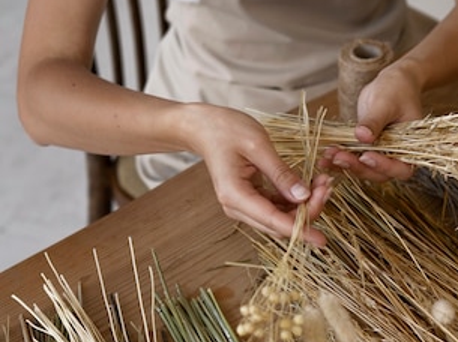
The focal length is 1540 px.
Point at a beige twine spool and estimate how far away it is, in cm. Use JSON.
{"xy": [359, 71], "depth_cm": 168.5}
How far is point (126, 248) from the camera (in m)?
1.715
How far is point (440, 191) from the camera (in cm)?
167.8
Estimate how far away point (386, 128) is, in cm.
164.5
